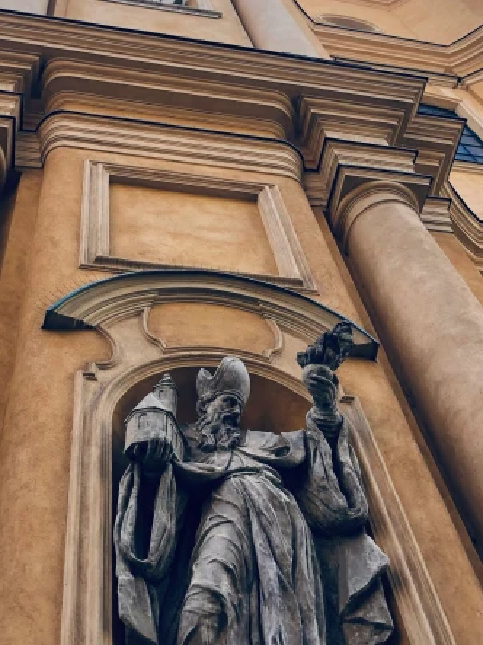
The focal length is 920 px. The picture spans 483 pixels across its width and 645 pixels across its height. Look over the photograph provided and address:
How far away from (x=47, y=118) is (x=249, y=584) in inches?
205

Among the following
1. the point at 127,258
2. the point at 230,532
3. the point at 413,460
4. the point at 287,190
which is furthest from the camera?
the point at 287,190

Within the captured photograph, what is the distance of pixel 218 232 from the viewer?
7060 mm

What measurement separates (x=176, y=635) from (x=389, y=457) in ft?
5.94

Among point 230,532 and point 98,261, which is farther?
point 98,261

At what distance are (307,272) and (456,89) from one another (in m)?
11.2

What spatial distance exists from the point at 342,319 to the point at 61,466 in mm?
2310

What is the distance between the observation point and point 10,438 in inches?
183

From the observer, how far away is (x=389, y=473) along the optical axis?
4.98m

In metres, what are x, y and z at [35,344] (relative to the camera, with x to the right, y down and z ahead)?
(-1.18, 0.13, 5.22)

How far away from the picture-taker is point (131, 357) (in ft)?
17.5

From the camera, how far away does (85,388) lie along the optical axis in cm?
496

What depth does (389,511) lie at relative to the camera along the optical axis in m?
4.68

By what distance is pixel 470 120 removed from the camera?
1559 cm

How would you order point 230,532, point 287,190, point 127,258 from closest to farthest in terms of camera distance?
point 230,532, point 127,258, point 287,190

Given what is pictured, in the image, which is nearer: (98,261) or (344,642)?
(344,642)

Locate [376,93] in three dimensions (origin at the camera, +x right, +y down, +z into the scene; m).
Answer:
(1.30, -2.21, 9.00)

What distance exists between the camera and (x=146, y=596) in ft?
12.7

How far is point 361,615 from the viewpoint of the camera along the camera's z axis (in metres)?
4.16

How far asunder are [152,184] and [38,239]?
1416 millimetres

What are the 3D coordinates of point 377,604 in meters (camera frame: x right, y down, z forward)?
(0.62, 1.30, 4.19)

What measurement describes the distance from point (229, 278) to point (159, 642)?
280 centimetres

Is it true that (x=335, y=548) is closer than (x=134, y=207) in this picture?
Yes
